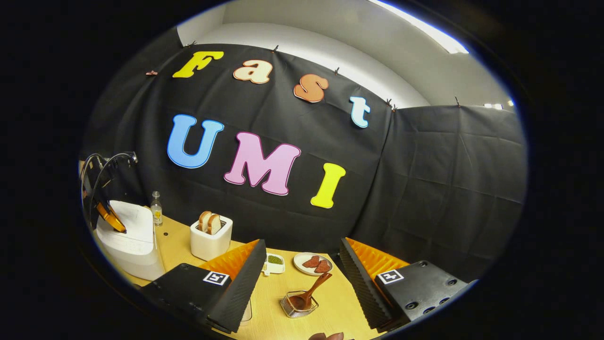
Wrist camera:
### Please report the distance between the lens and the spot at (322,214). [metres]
approx. 0.915 m

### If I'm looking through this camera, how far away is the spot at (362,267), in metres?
approx. 0.083 m

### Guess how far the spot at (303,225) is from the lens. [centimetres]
approx. 88.1 cm

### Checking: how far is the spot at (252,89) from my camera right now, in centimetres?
approx. 71.0 cm

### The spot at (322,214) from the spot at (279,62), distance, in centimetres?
approx. 117.7 cm

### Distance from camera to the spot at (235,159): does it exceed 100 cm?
no

